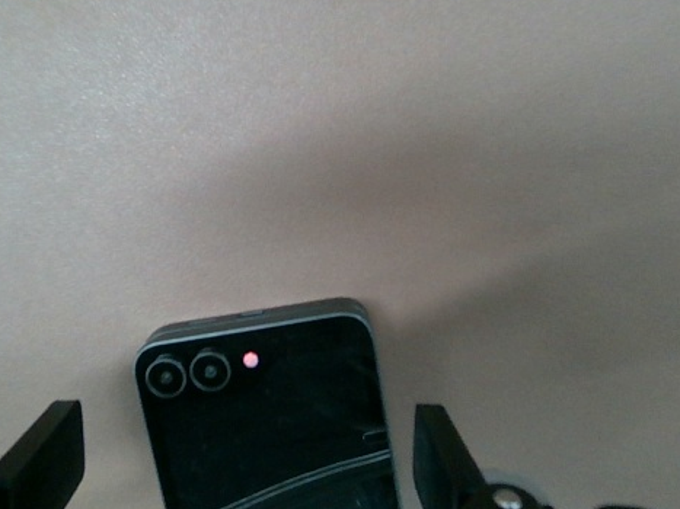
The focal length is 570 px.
horizontal and vertical end effector correction for the phone (cm; use signs: + is right and up): 0.3, 0.4
camera depth of the phone (cm): 16.2
